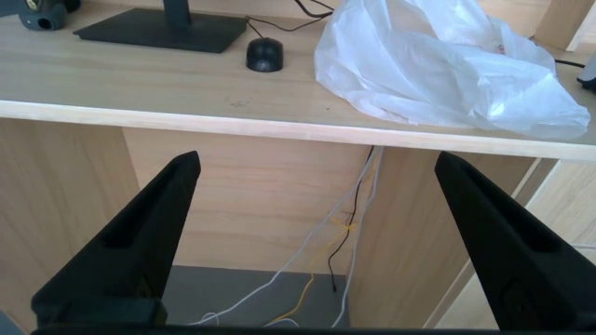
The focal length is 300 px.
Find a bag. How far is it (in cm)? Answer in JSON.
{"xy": [438, 64], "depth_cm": 25.2}
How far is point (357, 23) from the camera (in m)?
0.315
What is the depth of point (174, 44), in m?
0.455
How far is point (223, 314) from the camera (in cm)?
104.8
